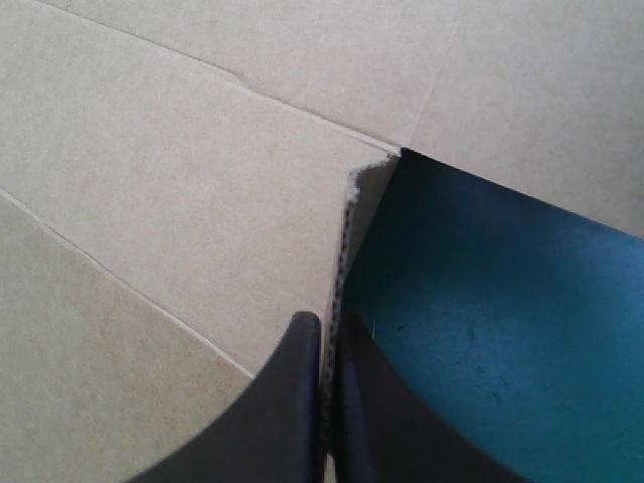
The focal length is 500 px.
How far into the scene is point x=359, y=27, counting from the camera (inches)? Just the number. 8.4
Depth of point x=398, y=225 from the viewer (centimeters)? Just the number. 21.6
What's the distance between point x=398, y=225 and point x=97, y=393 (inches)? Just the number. 8.0
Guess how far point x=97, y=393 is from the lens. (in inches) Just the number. 11.4
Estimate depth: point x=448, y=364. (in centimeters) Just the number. 21.1
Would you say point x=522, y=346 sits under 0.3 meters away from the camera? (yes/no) yes
